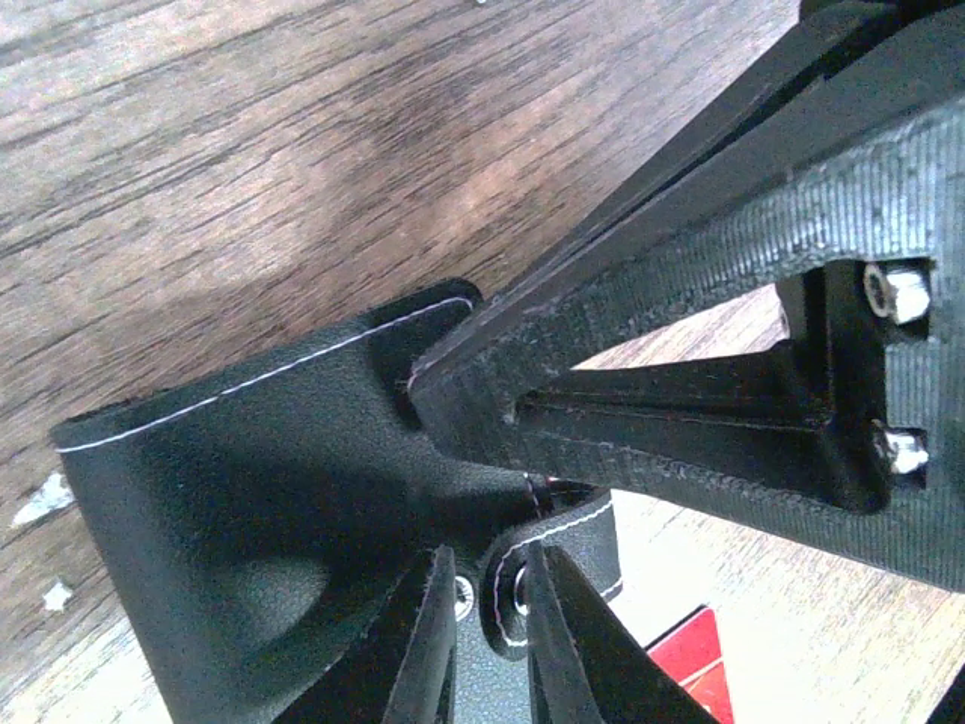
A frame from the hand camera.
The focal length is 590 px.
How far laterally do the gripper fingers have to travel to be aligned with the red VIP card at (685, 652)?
0.055 m to the right.

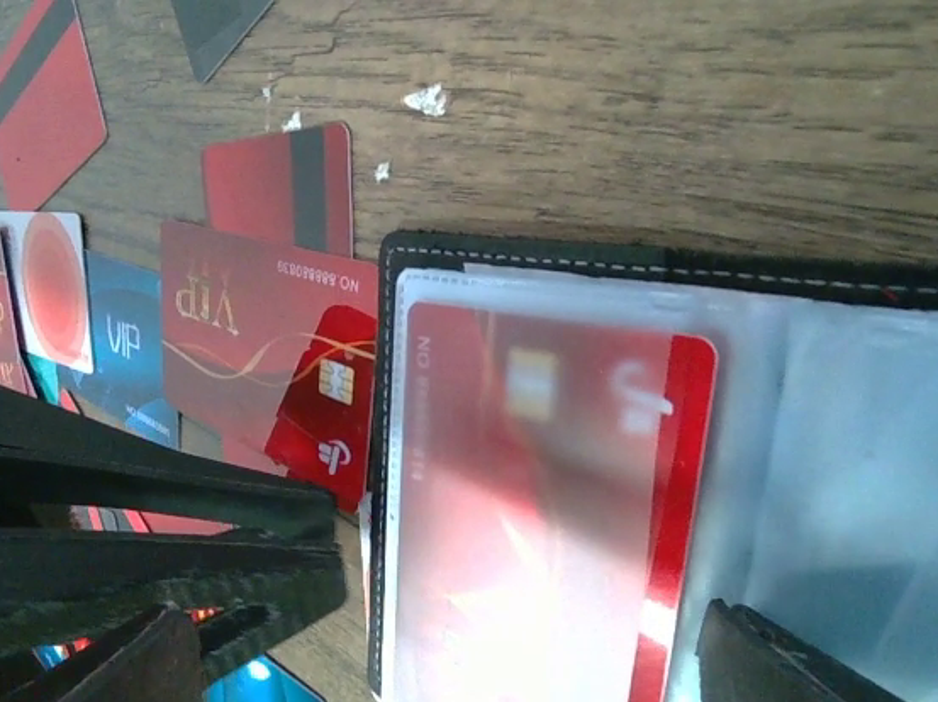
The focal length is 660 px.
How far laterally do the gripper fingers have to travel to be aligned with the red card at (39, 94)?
0.137 m to the left.

